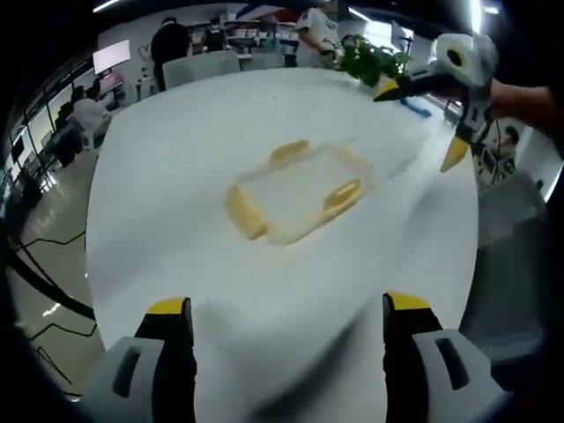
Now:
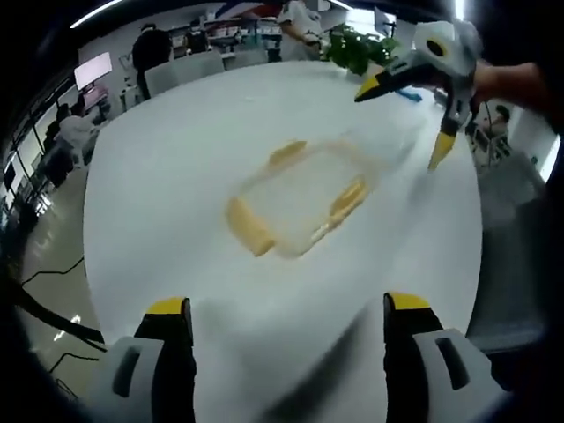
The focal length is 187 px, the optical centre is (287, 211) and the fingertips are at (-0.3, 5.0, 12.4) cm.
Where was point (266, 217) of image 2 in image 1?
[262, 206]
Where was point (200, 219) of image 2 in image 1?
[200, 204]
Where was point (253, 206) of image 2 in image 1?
[252, 195]
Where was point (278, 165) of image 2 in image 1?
[280, 161]
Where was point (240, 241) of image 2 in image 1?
[236, 225]
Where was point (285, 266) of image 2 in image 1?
[276, 252]
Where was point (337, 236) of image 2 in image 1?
[330, 230]
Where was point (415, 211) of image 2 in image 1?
[411, 217]
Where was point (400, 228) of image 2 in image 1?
[396, 231]
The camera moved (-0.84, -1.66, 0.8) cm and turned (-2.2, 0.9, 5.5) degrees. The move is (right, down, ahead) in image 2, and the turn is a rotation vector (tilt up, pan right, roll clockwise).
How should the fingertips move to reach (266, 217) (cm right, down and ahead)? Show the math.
Match in image 1: (262, 206)
Lens distortion: small
Without the rotation = (262, 206) rotated by (2.2, -0.9, -5.5) degrees = (258, 201)
Parallax in y = 201 - 217 = -16 px
Pixels from centre = 201 - 211 = -10 px
Depth = (focal length * move down - pixels from centre * move ahead) / parallax = (187 * (-1.66) - (-10) * 0.8) / (-16) = (-310.42 - (-8)) / (-16) = -302.42 / (-16) = 18.9 cm
Right of the camera = (x - centre x) * depth / focal length = (266 - 287) * 18.9 / 187 = -2.1 cm
Down from the camera = (y - centre y) * depth / focal length = (217 - 211) * 18.9 / 187 = 0.6 cm
Offset = (right, down, depth) - fingertips = (-2.1, 0.6, 18.9) - (-0.3, 5.0, 12.4) = (-1.8, -4.4, 6.5) cm
Between the fingers? no
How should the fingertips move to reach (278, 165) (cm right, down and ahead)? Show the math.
Match in image 1: (280, 161)
Lens distortion: small
Without the rotation = (280, 161) rotated by (2.2, -0.9, -5.5) degrees = (272, 154)
Parallax in y = 154 - 165 = -11 px
Pixels from centre = 154 - 211 = -57 px
Depth = (focal length * move down - pixels from centre * move ahead) / parallax = (187 * (-1.66) - (-57) * 0.8) / (-11) = (-310.42 - (-45.6)) / (-11) = -264.82 / (-11) = 24.1 cm
Right of the camera = (x - centre x) * depth / focal length = (278 - 287) * 24.1 / 187 = -1.2 cm
Down from the camera = (y - centre y) * depth / focal length = (165 - 211) * 24.1 / 187 = -5.9 cm
Offset = (right, down, depth) - fingertips = (-1.2, -5.9, 24.1) - (-0.3, 5.0, 12.4) = (-0.9, -10.9, 11.7) cm
Between the fingers? no
